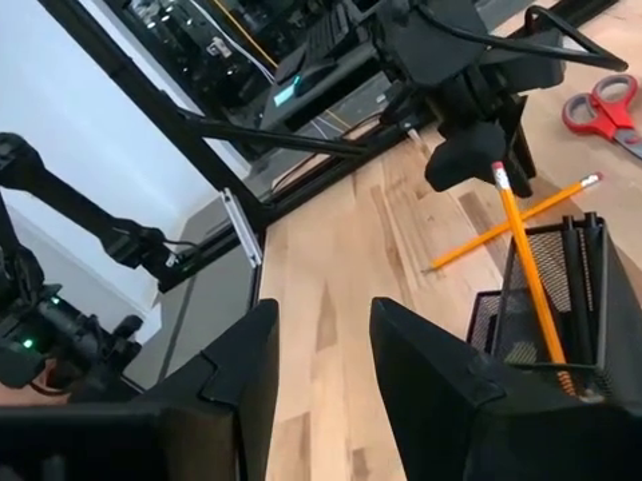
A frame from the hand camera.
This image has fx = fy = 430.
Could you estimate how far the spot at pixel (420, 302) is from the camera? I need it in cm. around 45.7 cm
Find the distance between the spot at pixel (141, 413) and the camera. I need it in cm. around 3.3 cm
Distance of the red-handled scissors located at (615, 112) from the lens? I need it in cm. around 46.5 cm
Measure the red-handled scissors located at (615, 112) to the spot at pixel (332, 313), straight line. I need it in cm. around 36.8 cm
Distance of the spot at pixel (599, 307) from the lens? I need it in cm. around 23.8 cm
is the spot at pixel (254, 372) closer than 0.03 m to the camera no
